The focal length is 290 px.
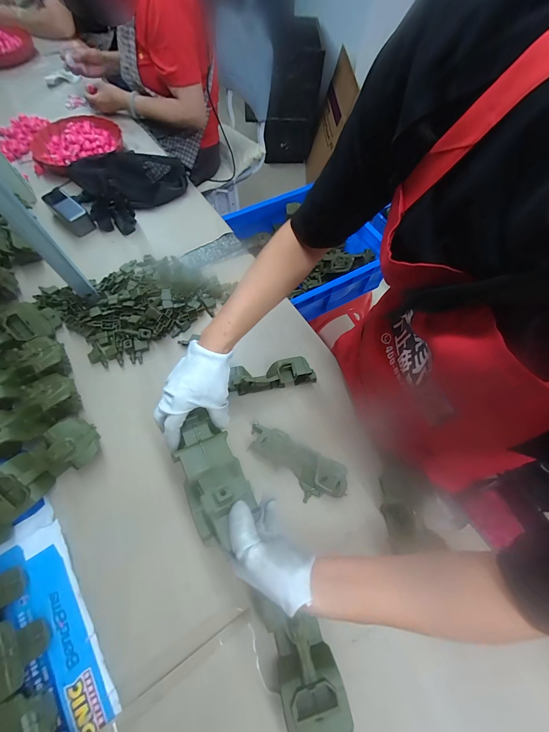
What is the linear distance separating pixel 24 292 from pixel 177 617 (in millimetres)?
763

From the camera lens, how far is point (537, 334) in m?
0.176

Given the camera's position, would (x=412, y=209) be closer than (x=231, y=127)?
Yes

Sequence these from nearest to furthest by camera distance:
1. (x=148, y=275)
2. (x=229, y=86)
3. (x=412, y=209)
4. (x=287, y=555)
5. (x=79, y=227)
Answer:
(x=412, y=209)
(x=287, y=555)
(x=148, y=275)
(x=79, y=227)
(x=229, y=86)

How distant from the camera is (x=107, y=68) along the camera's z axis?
3.335ft

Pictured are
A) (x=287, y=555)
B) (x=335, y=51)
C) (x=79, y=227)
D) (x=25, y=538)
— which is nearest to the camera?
(x=287, y=555)

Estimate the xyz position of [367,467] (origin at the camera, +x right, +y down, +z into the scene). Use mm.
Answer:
(173, 189, 540)

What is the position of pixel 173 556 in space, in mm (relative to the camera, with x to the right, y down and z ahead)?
(-169, 319, 487)

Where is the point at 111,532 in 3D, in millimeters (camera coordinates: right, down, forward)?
(-273, 279, 487)

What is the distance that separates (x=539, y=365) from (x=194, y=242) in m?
0.802

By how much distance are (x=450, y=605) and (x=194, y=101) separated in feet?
4.204

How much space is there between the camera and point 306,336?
63.8 cm

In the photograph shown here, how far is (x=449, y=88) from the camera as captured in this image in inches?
6.94

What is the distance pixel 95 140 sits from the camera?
0.841 m

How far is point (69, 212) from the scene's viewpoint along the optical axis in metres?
0.700

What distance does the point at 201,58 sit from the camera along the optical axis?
2.822 feet

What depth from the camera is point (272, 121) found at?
164.3 centimetres

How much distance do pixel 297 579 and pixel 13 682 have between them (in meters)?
0.379

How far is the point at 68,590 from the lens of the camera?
43.4cm

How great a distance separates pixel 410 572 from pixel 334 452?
26.6 cm

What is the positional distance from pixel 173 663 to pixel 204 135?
1.363m

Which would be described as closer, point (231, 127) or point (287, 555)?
point (287, 555)
